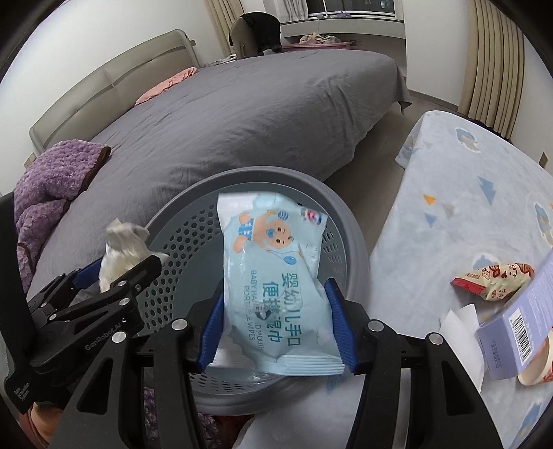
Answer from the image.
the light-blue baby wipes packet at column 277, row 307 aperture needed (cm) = 5
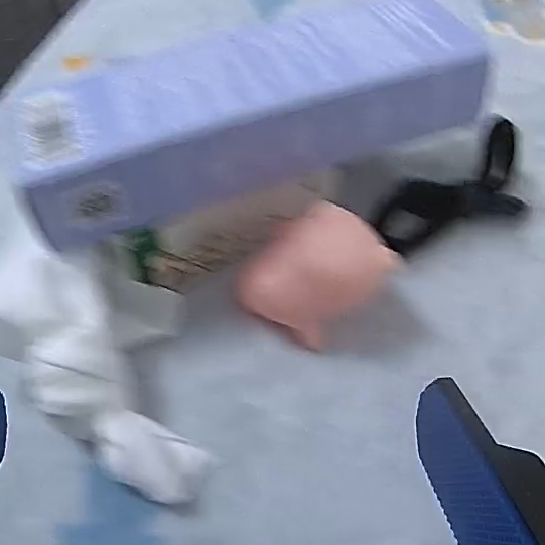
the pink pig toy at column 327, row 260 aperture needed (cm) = 3
